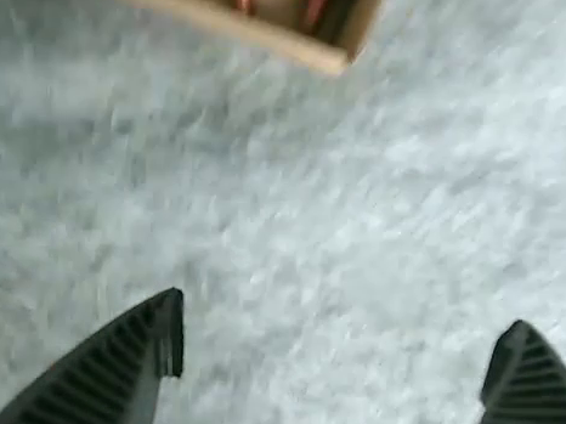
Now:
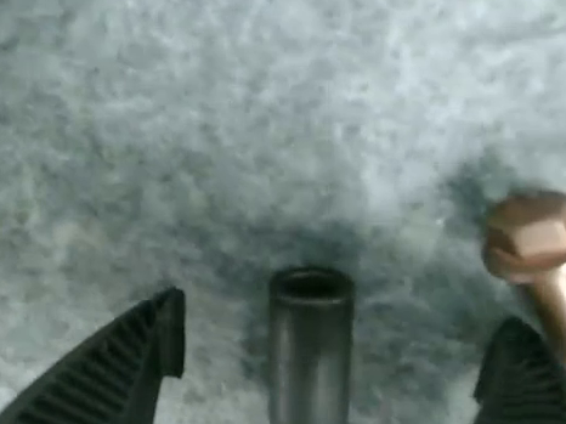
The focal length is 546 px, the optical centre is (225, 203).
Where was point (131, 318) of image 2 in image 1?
on the gripper
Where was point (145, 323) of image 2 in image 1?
on the gripper
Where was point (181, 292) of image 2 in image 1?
on the gripper
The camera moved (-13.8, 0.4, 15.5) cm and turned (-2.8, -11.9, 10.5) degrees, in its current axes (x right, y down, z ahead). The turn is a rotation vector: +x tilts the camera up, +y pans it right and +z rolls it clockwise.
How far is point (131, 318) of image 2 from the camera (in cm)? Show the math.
Same point in image 1: it moves with the camera, so can't triangulate
Depth ~ 11.2 cm
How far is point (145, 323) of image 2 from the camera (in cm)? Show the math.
Same point in image 1: it moves with the camera, so can't triangulate
Depth ~ 11.1 cm
